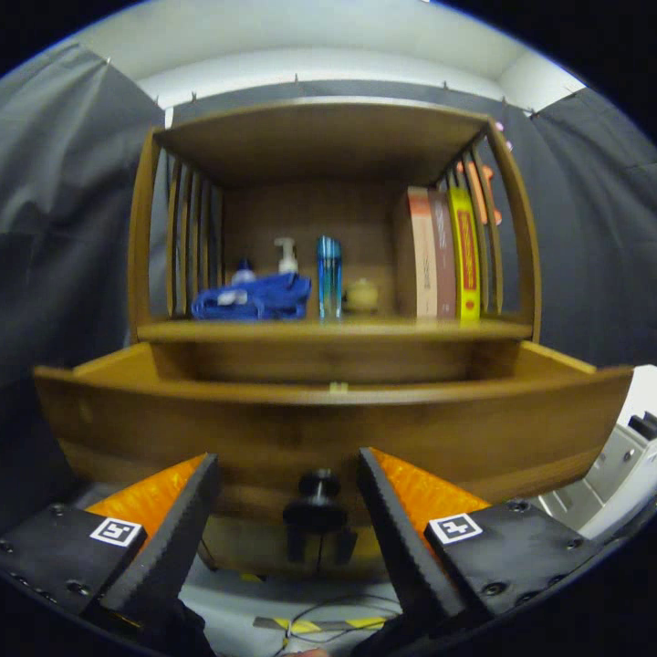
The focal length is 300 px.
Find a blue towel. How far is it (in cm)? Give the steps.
Location: (276, 293)
Edges: (195, 299), (309, 295)
Span in pixels = √((309 - 195)² + (299 - 295)²) = 114 px
True span ≈ 19.3 cm
Distance from the camera = focal length · true span / span in pixels = 300 · 19.3 / 114 = 50.8 cm
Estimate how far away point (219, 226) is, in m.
0.677
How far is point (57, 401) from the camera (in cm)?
19.8
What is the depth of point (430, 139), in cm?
38.4
